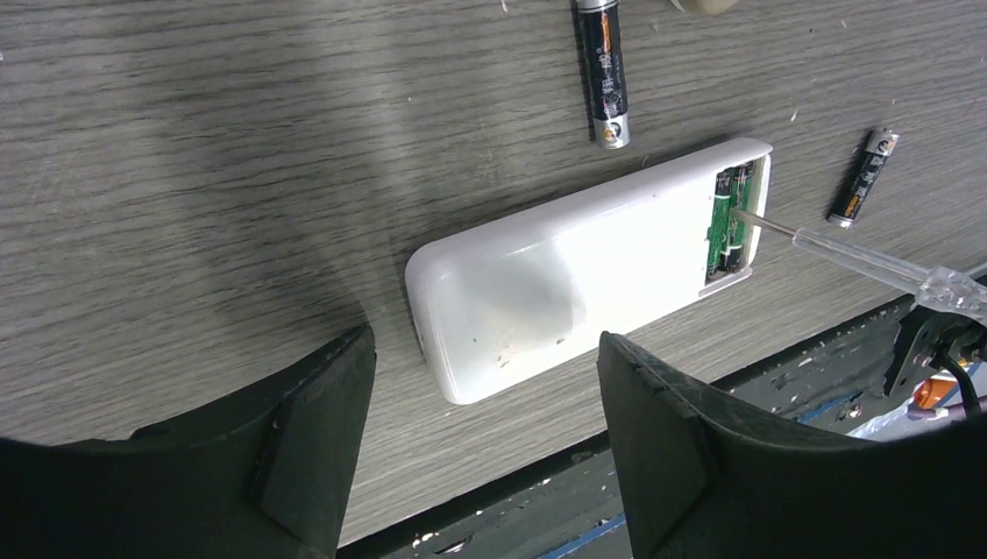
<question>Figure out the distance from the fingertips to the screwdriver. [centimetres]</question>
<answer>12.9 cm</answer>
